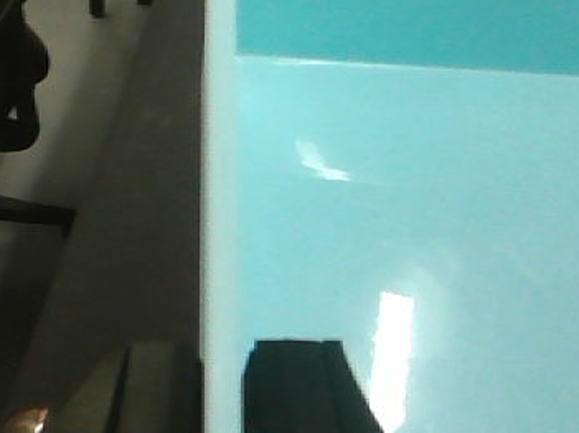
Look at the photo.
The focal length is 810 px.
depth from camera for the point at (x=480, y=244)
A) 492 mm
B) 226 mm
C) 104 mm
B
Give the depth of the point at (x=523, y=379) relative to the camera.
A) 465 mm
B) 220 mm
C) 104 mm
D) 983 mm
B
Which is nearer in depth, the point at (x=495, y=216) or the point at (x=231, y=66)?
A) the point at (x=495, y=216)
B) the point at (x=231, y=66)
B
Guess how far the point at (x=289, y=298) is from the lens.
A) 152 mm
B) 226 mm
B
